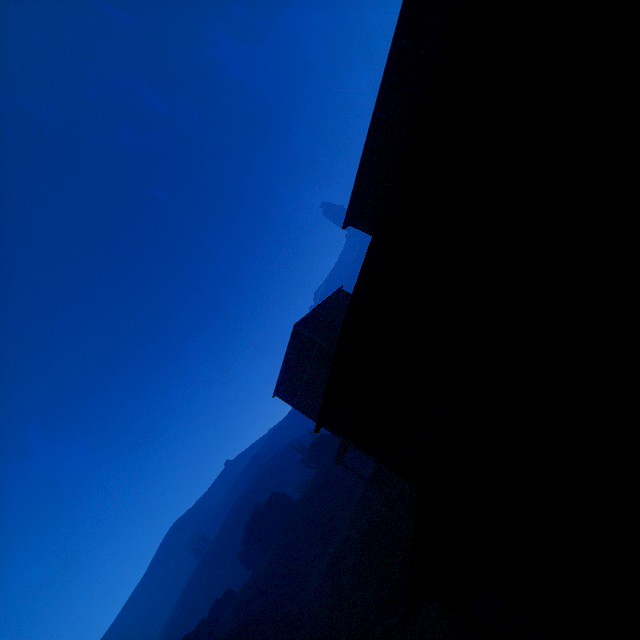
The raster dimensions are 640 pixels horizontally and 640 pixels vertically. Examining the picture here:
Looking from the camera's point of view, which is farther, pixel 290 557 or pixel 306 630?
pixel 290 557

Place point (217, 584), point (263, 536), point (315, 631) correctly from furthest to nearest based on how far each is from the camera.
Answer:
point (217, 584) > point (263, 536) > point (315, 631)

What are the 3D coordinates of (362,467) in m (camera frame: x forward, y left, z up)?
(38.97, -5.18, -17.96)

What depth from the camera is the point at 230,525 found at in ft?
221

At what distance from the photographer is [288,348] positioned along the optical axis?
2497 cm

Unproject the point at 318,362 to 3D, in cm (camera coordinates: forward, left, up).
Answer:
(2412, 11, -320)

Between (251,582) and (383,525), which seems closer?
(383,525)

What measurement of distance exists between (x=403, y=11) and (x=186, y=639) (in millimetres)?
51253

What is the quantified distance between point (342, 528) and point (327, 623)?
15461 mm

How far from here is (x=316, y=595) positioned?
2528 cm

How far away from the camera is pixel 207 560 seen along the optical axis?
66.0m

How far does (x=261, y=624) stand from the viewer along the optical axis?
24531 millimetres

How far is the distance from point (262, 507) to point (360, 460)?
20.3 meters

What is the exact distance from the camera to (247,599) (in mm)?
34062

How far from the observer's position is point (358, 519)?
25219mm

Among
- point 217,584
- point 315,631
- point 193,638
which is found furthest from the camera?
point 217,584

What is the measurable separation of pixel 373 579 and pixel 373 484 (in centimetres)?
854

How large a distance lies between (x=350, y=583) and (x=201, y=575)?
64287mm

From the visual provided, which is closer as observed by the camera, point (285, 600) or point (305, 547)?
point (285, 600)

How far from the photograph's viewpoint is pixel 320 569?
3158 cm

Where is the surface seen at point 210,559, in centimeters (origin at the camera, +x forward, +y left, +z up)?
(6544, 2239, -4898)

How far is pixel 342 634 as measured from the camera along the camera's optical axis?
16266 millimetres

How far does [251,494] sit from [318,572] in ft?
142
